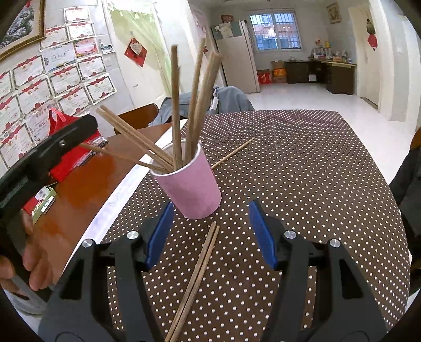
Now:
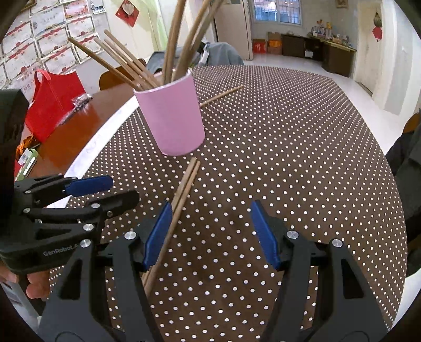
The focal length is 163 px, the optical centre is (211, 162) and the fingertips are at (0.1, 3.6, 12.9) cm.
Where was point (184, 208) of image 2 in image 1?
[207, 268]
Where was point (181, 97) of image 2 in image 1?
[195, 175]
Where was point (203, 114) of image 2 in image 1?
[219, 175]
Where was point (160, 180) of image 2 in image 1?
[184, 242]
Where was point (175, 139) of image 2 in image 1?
[194, 206]
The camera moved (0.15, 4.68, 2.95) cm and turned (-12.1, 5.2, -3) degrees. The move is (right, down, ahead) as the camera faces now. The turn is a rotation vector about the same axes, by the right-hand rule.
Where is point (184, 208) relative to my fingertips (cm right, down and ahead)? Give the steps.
In image 1: (207, 268)
Lens distortion: too large to triangulate
Estimated depth: about 18.3 cm
Right of the camera: about -3.2 cm
Down from the camera: about 5.4 cm
From the fingertips = (right, down, depth) - fingertips = (-3.2, 5.4, 18.3) - (0.1, 3.6, 12.9) = (-3.3, 1.8, 5.4) cm
Between the fingers? no
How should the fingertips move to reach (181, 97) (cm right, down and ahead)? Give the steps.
In image 1: (195, 175)
Lens distortion: too large to triangulate
Estimated depth: about 18.0 cm
Right of the camera: about -3.5 cm
Down from the camera: about -7.7 cm
From the fingertips = (right, down, depth) - fingertips = (-3.5, -7.7, 18.0) - (0.1, 3.6, 12.9) = (-3.6, -11.3, 5.1) cm
Between the fingers? no
